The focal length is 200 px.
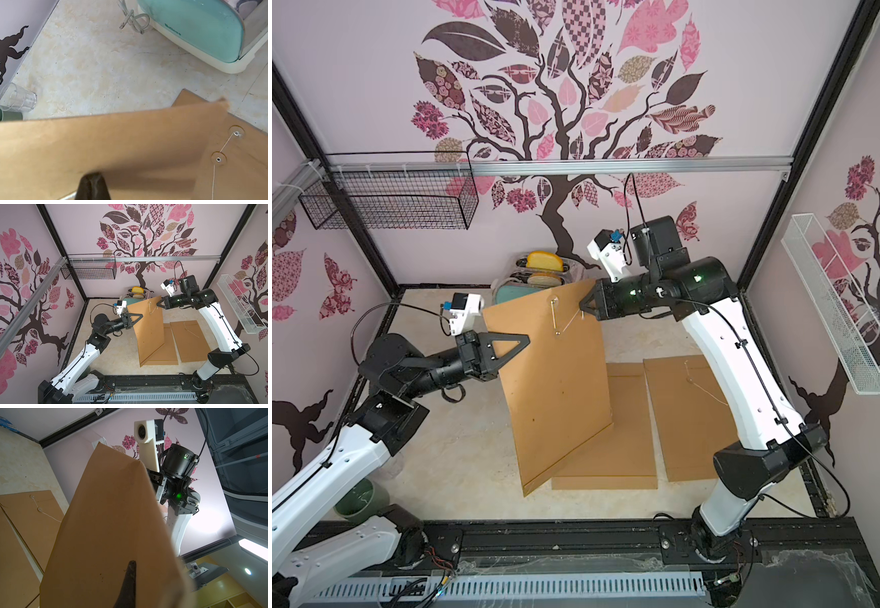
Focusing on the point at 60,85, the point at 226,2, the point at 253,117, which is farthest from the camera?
the point at 60,85

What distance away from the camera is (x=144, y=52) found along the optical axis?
519 millimetres

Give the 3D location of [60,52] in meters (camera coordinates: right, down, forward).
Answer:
(-0.249, -0.150, 0.615)

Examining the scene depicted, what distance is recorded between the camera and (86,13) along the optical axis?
0.610 metres

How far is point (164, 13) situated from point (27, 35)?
0.574m

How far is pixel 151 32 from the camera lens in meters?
0.522

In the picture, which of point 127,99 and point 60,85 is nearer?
point 127,99

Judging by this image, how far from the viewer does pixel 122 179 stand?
98 millimetres

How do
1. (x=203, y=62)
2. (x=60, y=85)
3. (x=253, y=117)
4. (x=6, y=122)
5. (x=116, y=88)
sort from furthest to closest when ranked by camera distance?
(x=60, y=85), (x=116, y=88), (x=203, y=62), (x=253, y=117), (x=6, y=122)

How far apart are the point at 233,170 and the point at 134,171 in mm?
374

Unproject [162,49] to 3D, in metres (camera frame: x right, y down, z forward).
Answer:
(0.067, -0.121, 0.505)

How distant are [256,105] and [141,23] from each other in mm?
290

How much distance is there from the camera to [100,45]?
56.7 cm

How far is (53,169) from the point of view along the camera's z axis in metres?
0.088

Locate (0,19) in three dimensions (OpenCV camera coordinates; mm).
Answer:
(-470, -268, 591)

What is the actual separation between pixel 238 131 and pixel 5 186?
418 millimetres

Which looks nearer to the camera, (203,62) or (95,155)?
(95,155)

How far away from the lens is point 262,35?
15.78 inches

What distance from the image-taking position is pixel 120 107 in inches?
20.05

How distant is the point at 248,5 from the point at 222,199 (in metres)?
0.308

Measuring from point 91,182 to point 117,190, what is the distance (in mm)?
18

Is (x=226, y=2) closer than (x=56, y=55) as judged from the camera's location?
Yes

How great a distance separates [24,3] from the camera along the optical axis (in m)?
0.633
